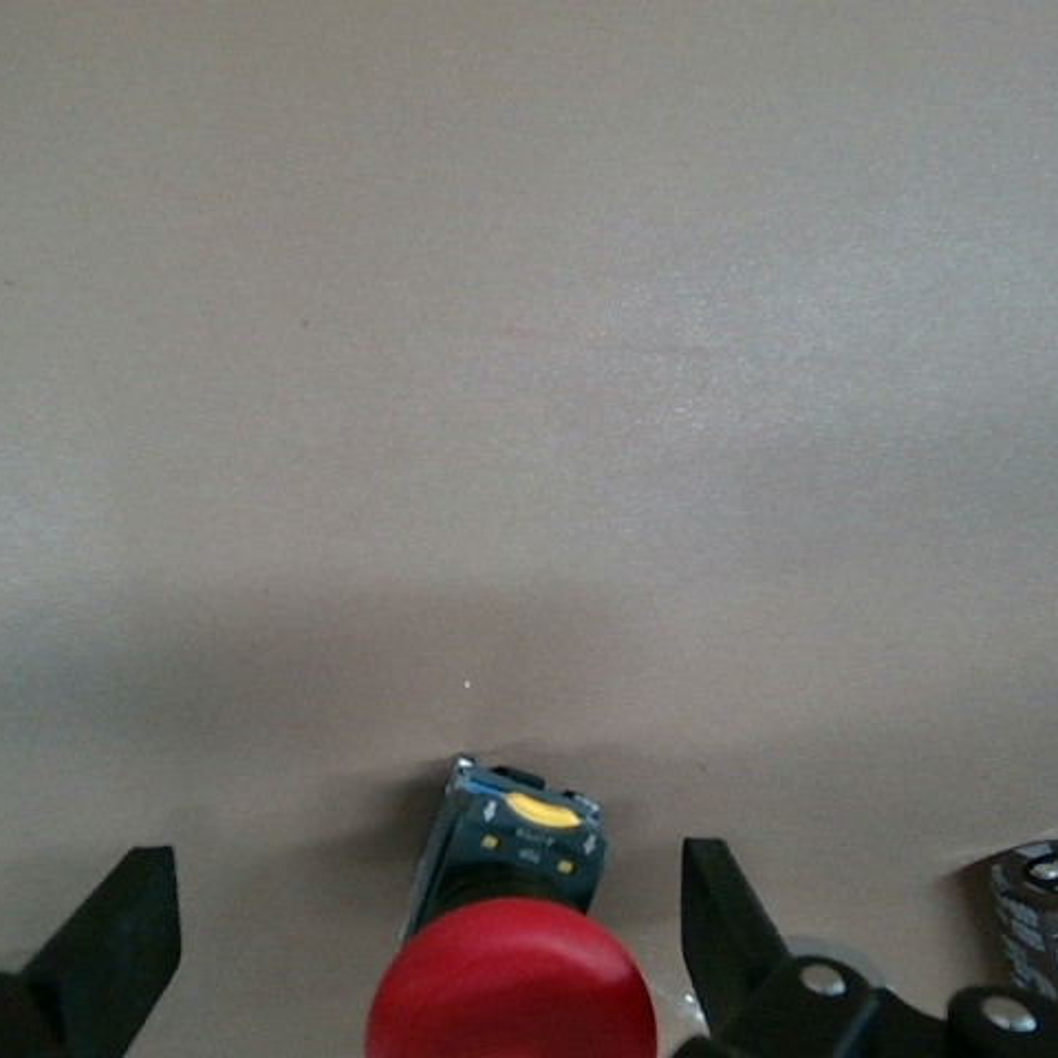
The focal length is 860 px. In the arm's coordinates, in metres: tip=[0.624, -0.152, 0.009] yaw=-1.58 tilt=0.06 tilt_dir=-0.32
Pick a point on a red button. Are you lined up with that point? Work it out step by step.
Red button: at (501, 990)
Going straight down, the gripper lands at: (433, 861)
Error right in the image ~ 0.012 m
Error up in the image ~ 0.001 m
Image right, in the arm's axes = (cos(yaw), sin(yaw)) = (cos(-1.58), sin(-1.58)) = (-0.009, -1.000)
Image up, in the arm's axes = (-sin(yaw), cos(yaw)) = (1.000, -0.009)
Move = error right * image right + error up * image up = 0.012 * (-0.009, -1.000) + 0.001 * (1.000, -0.009) = (0.001, -0.012) m
New position = tip + move = (0.624, -0.152) + (0.001, -0.012) = (0.625, -0.164) m
Length of the move = sqrt(0.001**2 + (-0.012)**2) = 0.012 m
Lined up (within 0.02 m)? 0.012 < 0.02, so yes
